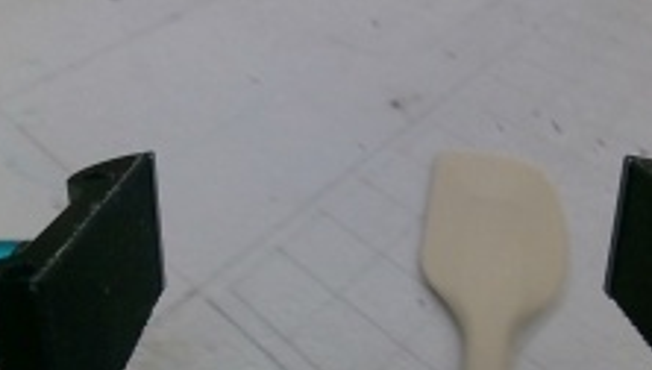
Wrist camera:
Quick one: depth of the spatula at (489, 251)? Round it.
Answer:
19cm
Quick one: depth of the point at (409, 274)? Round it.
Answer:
19cm
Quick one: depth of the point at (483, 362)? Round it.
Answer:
17cm
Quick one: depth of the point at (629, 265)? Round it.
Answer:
10cm
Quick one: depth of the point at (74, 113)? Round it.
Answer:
24cm
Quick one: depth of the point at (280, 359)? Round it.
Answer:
17cm
